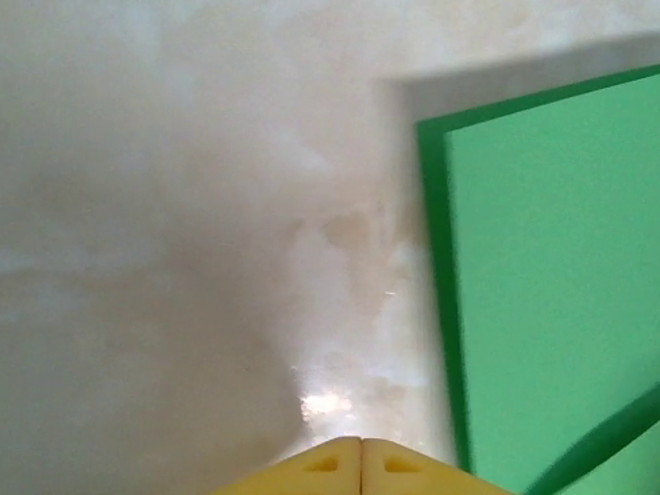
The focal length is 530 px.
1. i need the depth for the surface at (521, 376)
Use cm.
12.4 centimeters
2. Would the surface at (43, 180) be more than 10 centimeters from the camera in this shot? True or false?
False
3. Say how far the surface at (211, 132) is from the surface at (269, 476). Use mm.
51 millimeters
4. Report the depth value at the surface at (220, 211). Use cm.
8.4 centimeters
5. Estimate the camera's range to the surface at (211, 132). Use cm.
8.1 centimeters
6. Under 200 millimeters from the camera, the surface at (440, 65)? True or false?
True
